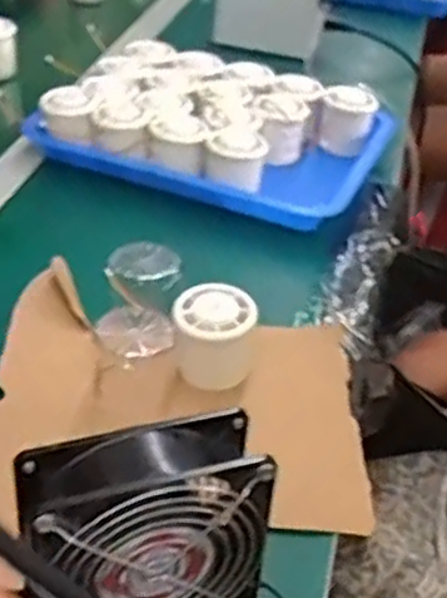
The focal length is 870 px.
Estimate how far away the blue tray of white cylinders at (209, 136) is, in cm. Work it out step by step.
Edges: (47, 91), (364, 183)
True span ~ 34.7 cm
Span in pixels = sqrt((364 - 47)**2 + (183 - 91)**2) = 330 px
Distance = focal length * true span / span in pixels = 870 * 34.7 / 330 = 91.5 cm
